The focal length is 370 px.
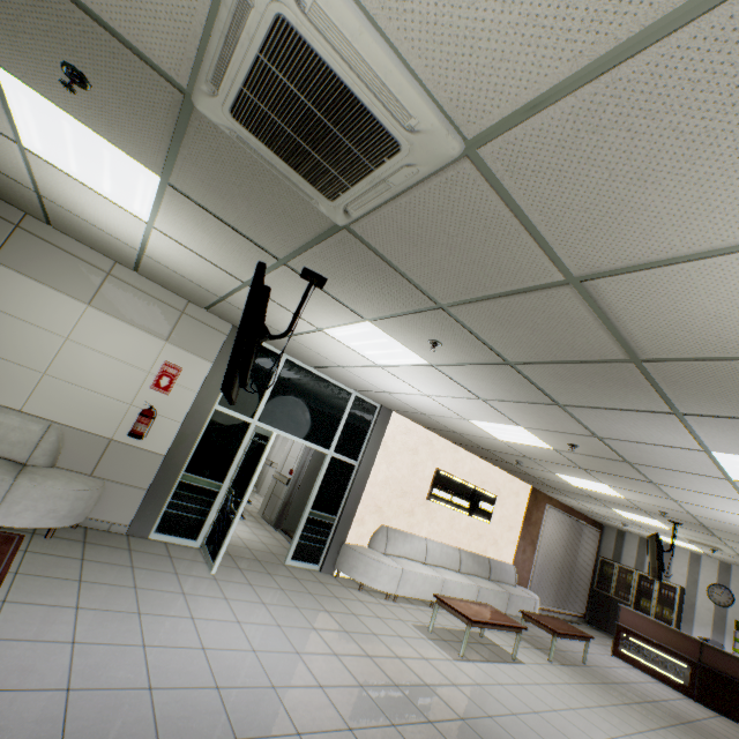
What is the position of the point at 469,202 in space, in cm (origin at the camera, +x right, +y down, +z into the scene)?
(50, -83, 184)

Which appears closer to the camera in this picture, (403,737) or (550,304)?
(550,304)

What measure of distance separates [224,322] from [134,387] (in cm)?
156

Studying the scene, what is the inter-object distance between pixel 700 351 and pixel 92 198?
4.92 m

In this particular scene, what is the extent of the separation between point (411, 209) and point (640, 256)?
45.2 inches

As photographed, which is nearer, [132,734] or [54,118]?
[132,734]

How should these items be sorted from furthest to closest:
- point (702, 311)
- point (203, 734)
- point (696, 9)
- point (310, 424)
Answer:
point (310, 424)
point (203, 734)
point (702, 311)
point (696, 9)

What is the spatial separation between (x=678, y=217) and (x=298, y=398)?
5.80 meters

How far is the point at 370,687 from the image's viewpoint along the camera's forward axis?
3678mm

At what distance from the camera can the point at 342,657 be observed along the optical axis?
404 centimetres

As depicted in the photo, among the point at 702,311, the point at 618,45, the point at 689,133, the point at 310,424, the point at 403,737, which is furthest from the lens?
the point at 310,424

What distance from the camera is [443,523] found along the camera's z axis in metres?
8.65

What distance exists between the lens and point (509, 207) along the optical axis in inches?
70.6

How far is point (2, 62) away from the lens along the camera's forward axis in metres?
2.13

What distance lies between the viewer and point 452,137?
153 cm

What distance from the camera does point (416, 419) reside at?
7707mm

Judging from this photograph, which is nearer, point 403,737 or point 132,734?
point 132,734

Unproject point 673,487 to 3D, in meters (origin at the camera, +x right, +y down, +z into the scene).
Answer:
(4.40, 1.71, 5.35)

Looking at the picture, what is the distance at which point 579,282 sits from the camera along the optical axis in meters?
2.10

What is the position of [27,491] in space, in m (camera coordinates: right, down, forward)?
(-3.54, 1.26, 3.82)

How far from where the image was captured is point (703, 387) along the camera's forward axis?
2.62 metres

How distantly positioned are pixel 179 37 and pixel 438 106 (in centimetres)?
115

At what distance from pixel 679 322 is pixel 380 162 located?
1878mm
